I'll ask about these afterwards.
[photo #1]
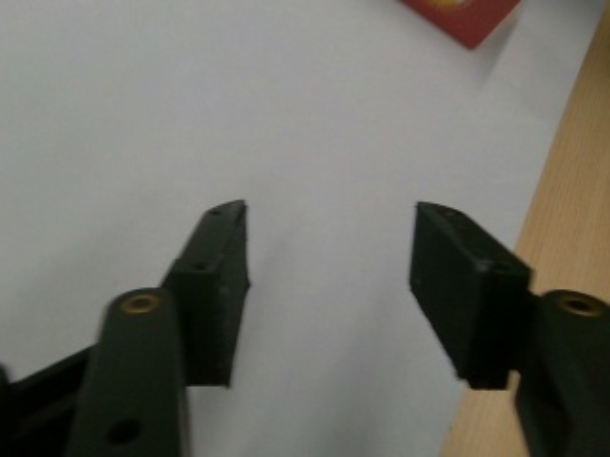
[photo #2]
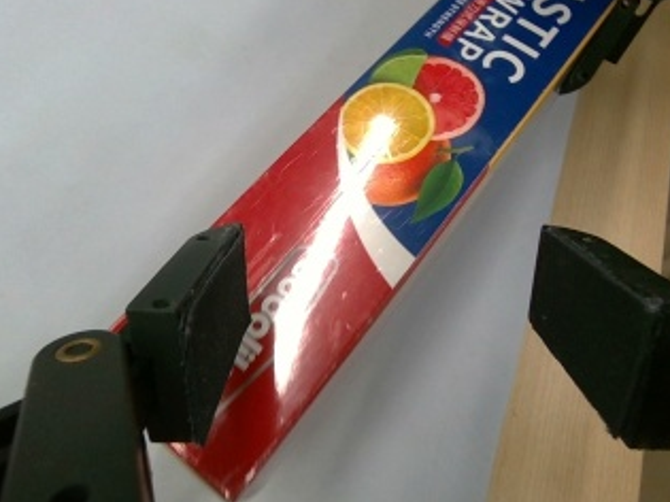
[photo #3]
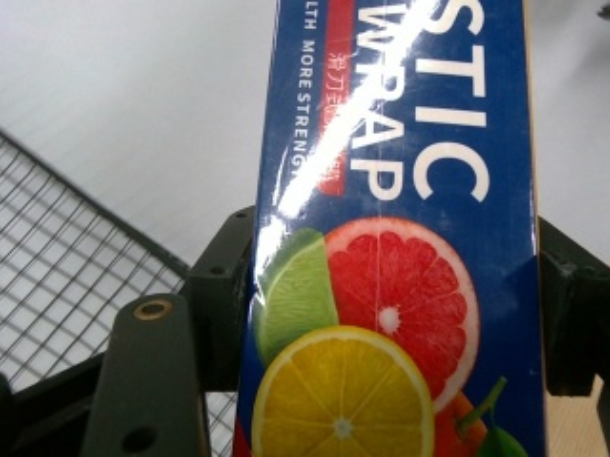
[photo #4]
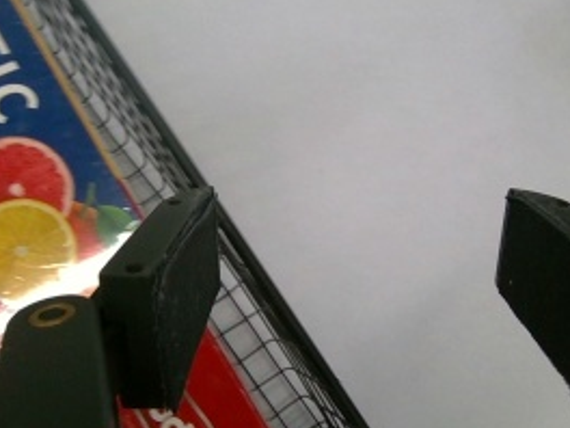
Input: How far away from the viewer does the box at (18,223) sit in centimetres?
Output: 14.1 cm
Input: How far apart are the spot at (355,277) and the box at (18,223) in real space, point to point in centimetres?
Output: 13.4 cm
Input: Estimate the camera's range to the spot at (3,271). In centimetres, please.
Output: 13.8 cm
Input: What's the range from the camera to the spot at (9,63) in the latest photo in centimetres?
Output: 15.2 cm
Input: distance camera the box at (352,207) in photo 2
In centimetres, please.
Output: 16.3 cm
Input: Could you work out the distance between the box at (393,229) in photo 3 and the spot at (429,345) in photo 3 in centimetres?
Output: 2.3 cm
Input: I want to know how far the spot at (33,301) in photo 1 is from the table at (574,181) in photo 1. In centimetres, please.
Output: 28.1 cm
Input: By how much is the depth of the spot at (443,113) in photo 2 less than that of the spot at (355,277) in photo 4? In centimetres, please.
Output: 3.5 cm
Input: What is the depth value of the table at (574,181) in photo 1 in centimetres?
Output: 25.0 cm
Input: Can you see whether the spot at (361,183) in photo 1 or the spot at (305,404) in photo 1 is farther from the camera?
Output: the spot at (361,183) in photo 1
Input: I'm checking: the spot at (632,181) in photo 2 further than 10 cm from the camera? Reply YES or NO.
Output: YES
